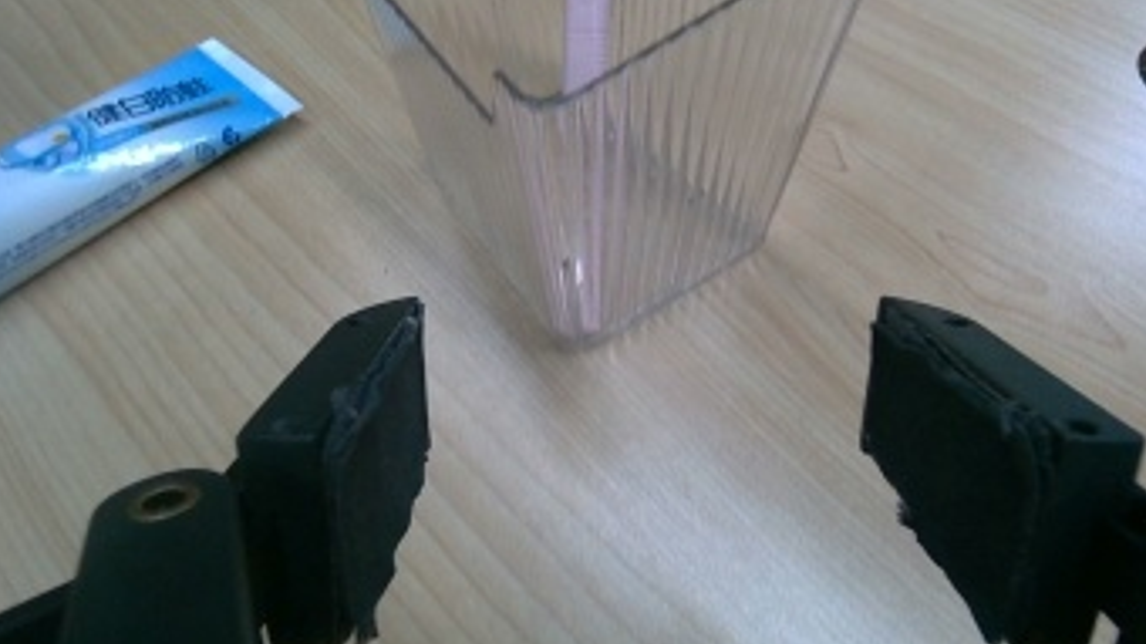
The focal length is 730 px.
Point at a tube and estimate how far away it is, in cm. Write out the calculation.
Position in the image: (52, 190)
Edge pixels: (23, 136), (86, 236)
Size in the image = sqrt((86 - 23)^2 + (236 - 136)^2) = 118 px
True size ≈ 3.9 cm
Depth = focal length * true size / size in the image = 730 * 3.9 / 118 = 24.1 cm
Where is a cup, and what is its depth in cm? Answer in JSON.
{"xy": [615, 106], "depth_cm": 13.8}
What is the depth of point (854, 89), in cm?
27.6
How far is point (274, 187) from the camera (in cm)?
26.3
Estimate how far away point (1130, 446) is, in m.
0.067
